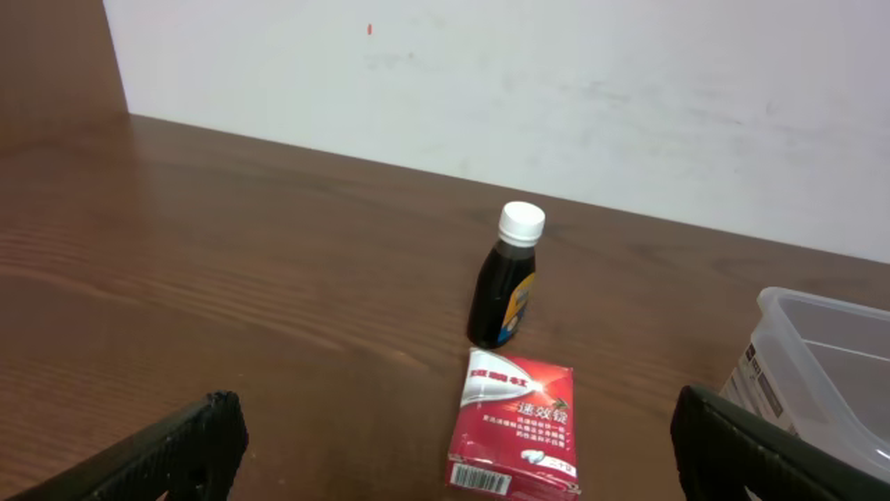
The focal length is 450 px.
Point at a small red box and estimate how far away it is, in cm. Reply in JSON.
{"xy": [511, 452], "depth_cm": 23.7}
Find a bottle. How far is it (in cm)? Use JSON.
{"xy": [505, 280], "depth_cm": 32.1}
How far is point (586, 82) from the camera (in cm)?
51.9
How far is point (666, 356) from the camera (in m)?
0.37
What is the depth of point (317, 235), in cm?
45.0
